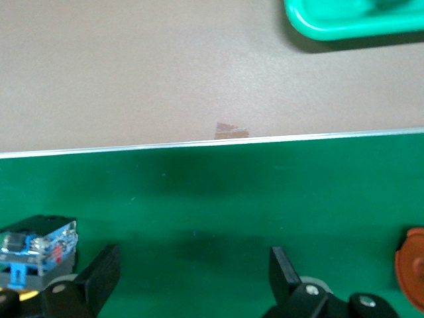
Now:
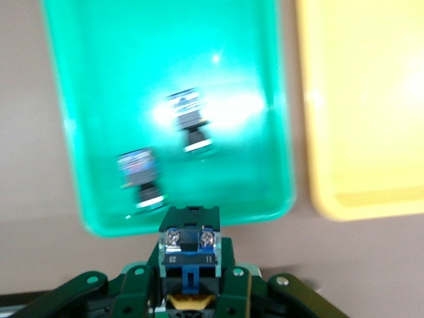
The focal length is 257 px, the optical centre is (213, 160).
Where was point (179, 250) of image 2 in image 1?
moved
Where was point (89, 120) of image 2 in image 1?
out of view
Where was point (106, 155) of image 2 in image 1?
out of view
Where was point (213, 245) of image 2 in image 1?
moved
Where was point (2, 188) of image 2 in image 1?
out of view
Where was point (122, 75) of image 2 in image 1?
out of view
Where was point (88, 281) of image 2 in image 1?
on the gripper
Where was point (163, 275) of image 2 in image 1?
on the gripper
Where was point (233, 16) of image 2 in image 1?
out of view
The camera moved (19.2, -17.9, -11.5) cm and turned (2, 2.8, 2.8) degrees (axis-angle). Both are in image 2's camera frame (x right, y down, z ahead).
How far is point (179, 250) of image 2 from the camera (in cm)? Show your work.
In image 1: it moved, so can't triangulate
Depth by eye ≈ 11.5 cm
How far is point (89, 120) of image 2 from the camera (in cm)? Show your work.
In image 1: out of view, so can't triangulate
Depth by eye ≈ 31.4 cm
